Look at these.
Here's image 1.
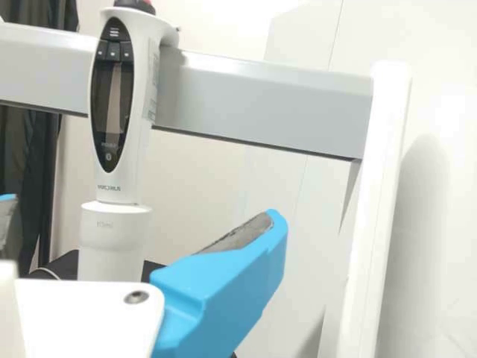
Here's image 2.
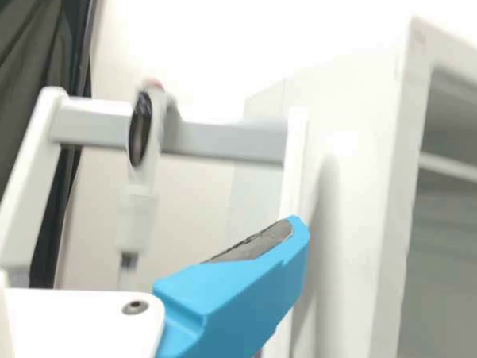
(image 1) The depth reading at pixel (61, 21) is 98cm.
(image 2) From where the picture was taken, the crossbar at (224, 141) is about 36cm away.
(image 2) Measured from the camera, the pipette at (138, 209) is 32cm away.
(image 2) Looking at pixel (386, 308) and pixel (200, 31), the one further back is pixel (200, 31).
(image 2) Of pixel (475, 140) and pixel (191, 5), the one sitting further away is pixel (191, 5).
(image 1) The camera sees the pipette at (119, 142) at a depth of 18cm.
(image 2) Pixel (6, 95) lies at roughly 113cm from the camera.
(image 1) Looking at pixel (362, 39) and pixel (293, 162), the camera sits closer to pixel (362, 39).
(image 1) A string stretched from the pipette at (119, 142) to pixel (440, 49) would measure 21cm.
